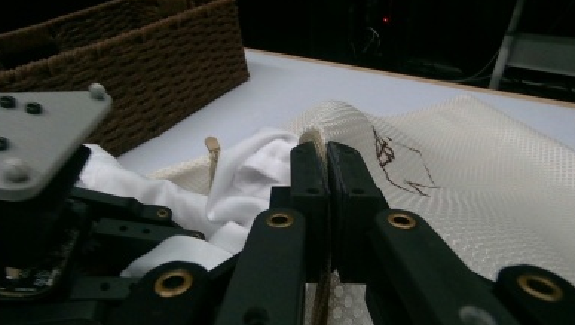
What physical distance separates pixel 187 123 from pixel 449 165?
0.309 meters

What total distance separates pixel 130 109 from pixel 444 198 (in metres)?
0.334

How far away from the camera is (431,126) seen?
33.3 cm

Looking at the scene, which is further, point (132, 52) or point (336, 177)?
point (132, 52)

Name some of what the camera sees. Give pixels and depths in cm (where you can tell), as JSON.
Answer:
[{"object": "wicker basket", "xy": [150, 46], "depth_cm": 36.4}, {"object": "mesh bag", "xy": [483, 186]}]

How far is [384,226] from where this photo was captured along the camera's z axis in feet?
0.226

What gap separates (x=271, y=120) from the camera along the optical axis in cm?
40.1

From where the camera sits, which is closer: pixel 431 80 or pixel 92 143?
pixel 92 143

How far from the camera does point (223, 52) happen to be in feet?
1.492

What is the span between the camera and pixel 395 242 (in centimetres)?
6.4

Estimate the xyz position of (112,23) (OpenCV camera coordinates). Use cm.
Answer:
(-30.8, -24.5, 56.5)

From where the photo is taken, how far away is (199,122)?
0.417m

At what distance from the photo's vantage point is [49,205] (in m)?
0.116

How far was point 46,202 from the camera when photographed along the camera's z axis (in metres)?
0.116

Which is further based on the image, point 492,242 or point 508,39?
point 508,39

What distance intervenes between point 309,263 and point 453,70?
2.031 meters

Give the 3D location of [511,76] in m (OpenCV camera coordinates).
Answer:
(1.029, -0.395, 1.444)

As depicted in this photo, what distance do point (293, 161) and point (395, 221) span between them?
1.45 inches
